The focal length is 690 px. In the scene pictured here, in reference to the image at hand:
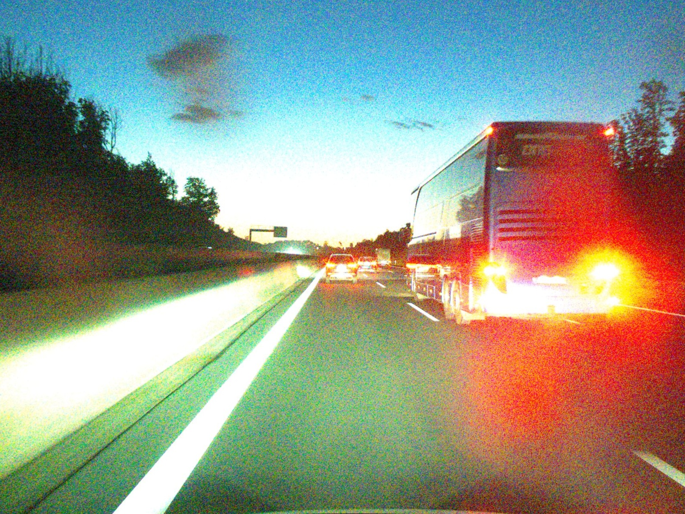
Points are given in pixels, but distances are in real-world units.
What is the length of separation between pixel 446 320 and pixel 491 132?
4.82 metres

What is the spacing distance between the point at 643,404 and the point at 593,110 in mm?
6260

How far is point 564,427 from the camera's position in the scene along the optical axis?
615cm

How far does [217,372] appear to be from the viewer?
8.73 meters

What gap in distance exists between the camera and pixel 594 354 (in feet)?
36.1

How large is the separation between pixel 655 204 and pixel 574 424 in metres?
79.0

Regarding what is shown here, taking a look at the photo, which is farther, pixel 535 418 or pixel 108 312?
pixel 108 312

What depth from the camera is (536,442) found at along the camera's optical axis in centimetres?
574

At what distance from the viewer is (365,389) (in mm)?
7806

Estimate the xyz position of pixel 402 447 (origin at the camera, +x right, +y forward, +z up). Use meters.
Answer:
(0.47, 5.45, -1.43)

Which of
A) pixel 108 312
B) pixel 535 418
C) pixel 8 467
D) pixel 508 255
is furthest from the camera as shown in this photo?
pixel 508 255

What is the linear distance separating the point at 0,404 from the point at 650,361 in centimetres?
891

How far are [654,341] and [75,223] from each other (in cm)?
7246

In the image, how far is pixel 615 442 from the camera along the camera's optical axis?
565 cm

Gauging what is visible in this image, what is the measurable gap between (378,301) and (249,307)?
5.99m

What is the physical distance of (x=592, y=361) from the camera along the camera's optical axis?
10.2 metres

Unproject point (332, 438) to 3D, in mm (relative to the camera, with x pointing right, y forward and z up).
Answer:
(-80, 5778, -1444)

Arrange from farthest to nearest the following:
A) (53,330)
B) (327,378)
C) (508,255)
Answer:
(508,255)
(327,378)
(53,330)

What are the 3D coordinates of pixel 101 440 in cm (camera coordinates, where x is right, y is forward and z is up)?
(-198, 573, -145)

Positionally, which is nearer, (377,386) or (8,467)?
(8,467)

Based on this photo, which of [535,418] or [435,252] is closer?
[535,418]

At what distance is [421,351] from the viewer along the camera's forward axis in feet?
36.3

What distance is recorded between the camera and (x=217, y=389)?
7.67 metres
